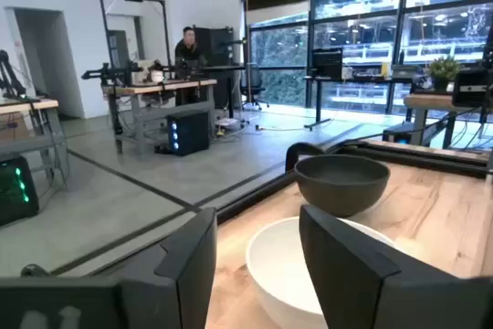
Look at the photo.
**gap between jaw tips and the white bowl @ (x=276, y=263) (millimetres)? Digits only.**
243

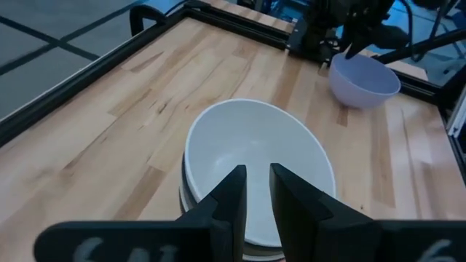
**gap between jaw tips and the white bowl @ (x=245, y=133) (millimetres)? Digits only.**
147

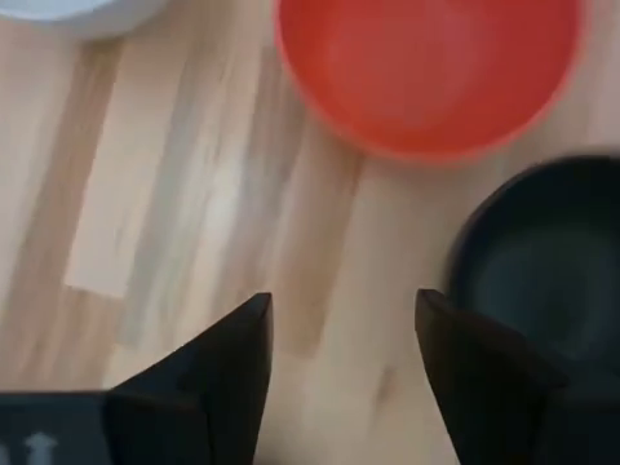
**gap between jaw tips and the white bowl @ (x=85, y=20) (millimetres)? Digits only.**
214

